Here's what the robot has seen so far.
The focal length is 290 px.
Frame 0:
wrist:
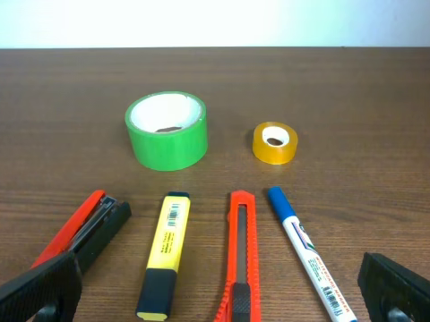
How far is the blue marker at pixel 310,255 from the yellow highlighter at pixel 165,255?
0.118m
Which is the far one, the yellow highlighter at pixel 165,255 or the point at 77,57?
the point at 77,57
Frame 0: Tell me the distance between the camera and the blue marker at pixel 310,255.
0.235m
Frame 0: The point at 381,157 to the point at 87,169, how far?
0.341m
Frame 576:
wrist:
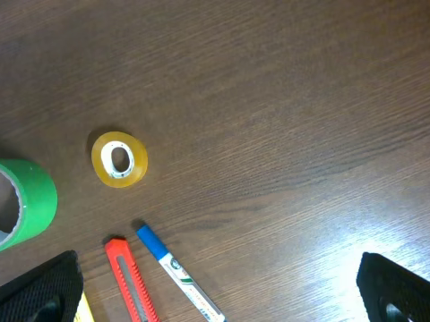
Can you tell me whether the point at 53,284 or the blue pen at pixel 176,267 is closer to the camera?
the point at 53,284
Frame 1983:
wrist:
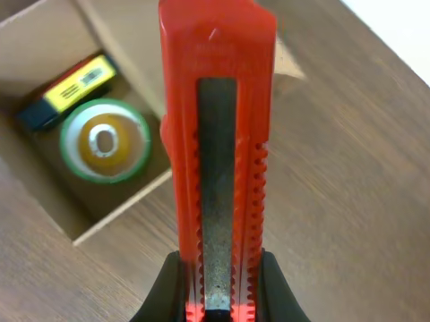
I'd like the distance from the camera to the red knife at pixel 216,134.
0.067m
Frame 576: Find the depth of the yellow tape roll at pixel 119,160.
0.314m
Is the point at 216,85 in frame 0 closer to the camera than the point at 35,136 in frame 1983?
no
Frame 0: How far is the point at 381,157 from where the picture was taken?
0.336m
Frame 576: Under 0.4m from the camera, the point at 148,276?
yes
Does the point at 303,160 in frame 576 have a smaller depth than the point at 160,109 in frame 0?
yes
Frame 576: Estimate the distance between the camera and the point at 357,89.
0.308m
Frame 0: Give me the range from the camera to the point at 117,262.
0.250m
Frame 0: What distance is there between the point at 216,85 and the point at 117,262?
0.313m
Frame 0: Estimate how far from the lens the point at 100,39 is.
0.579m
